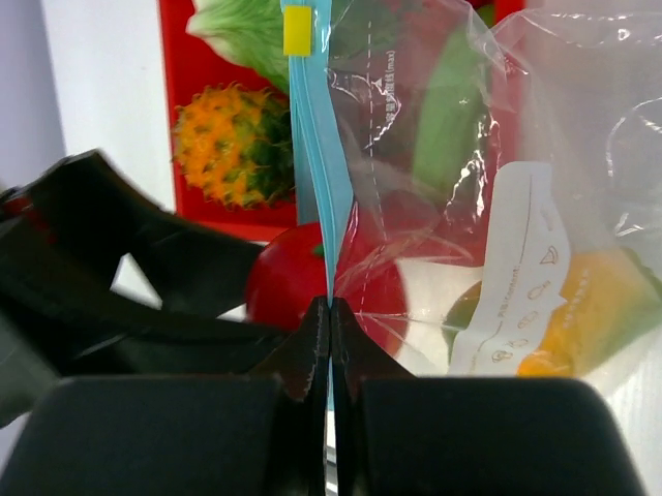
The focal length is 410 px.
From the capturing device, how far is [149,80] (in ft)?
1.62

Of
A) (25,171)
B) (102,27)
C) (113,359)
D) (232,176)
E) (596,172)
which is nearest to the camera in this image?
(113,359)

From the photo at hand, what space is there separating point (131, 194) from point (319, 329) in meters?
0.13

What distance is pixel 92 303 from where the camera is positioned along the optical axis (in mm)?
122

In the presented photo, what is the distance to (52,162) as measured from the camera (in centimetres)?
67.0

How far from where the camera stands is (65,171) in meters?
0.18

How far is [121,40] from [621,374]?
24.86 inches

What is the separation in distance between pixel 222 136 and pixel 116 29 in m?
0.36

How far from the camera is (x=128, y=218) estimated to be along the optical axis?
0.19 m

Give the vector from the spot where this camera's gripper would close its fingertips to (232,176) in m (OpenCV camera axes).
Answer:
(-0.077, -0.078, 0.160)

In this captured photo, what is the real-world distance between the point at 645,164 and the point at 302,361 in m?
0.25

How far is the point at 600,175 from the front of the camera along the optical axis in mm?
250

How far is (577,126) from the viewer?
0.26m

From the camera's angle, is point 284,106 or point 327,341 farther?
point 284,106

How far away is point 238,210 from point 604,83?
0.28 metres

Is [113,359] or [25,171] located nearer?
[113,359]

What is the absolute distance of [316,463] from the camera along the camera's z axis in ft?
0.21

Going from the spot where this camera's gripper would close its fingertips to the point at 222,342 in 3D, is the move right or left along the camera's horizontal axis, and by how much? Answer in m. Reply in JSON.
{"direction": "left", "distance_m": 0.036}

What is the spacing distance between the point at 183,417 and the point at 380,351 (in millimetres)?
65

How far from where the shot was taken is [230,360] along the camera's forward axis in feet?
0.46

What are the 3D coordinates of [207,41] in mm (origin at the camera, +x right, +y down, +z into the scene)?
(-105, -174, 331)

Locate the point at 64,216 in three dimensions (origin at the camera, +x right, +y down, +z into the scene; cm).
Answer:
(-11.3, -1.5, 16.8)

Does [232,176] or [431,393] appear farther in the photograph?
[232,176]

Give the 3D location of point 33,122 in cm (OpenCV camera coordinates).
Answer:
(-48.6, -21.0, 64.5)

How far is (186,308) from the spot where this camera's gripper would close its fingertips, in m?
0.10

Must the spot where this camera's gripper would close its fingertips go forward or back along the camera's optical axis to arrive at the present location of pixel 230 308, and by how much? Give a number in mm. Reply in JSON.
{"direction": "forward", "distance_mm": 74}

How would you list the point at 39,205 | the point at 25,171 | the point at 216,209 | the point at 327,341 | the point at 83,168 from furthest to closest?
1. the point at 25,171
2. the point at 216,209
3. the point at 83,168
4. the point at 39,205
5. the point at 327,341
